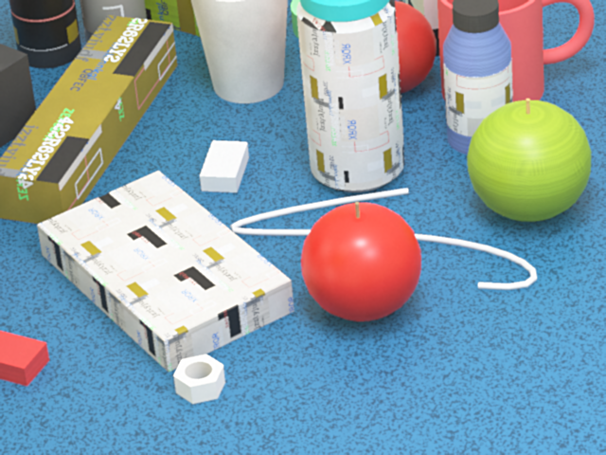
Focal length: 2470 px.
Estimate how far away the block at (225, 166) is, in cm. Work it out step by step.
Actual span ≈ 2.7 cm
Opposite edges: (203, 165), (244, 167)
Span in the image = √((244 − 203)² + (167 − 165)²) = 41 px
Depth = focal length × actual span ÷ span in the image = 2470 × 2.7 ÷ 41 = 162.7 cm
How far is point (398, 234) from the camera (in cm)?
146.5
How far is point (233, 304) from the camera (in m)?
1.477
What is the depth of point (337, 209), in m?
1.485
